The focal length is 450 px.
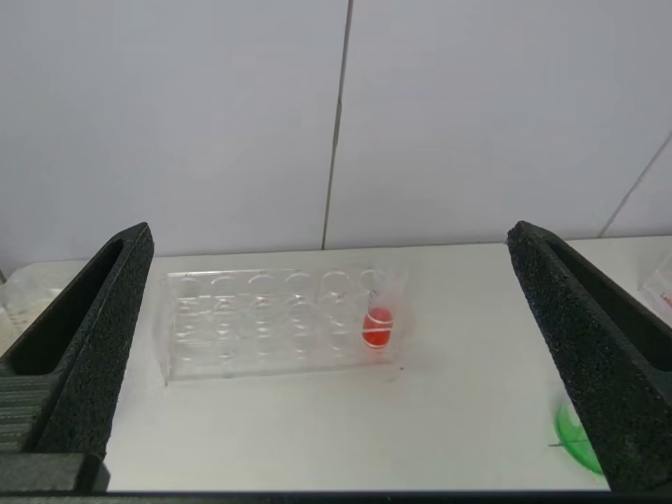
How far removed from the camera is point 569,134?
1.751 feet

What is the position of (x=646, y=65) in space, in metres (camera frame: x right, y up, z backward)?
(0.318, 0.192, -0.490)

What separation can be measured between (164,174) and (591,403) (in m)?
0.462

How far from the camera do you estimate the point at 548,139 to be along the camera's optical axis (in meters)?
0.535

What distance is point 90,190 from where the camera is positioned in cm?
46.8

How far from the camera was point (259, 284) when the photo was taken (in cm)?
53.8

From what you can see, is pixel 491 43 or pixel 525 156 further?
pixel 525 156

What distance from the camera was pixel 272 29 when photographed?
39.0cm

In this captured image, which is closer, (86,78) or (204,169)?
(86,78)

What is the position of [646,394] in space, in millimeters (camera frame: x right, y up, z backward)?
(49, -22, -75)

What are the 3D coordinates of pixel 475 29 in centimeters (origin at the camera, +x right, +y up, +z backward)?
(12.8, 20.6, -42.7)

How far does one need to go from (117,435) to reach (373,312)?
0.268 meters

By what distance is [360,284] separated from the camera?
558mm

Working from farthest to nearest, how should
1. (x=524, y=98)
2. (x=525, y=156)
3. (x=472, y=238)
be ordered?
1. (x=472, y=238)
2. (x=525, y=156)
3. (x=524, y=98)

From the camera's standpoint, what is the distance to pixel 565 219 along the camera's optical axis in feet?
2.095

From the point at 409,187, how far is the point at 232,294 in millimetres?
245

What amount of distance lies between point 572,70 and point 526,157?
0.104 meters

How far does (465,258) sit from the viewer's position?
0.620m

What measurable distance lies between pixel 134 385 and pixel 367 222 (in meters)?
0.327

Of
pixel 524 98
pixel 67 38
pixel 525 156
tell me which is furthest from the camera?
pixel 525 156

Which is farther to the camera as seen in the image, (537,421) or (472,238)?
(472,238)

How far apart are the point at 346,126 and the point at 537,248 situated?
0.385 metres

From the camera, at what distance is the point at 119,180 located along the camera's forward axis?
1.534 ft
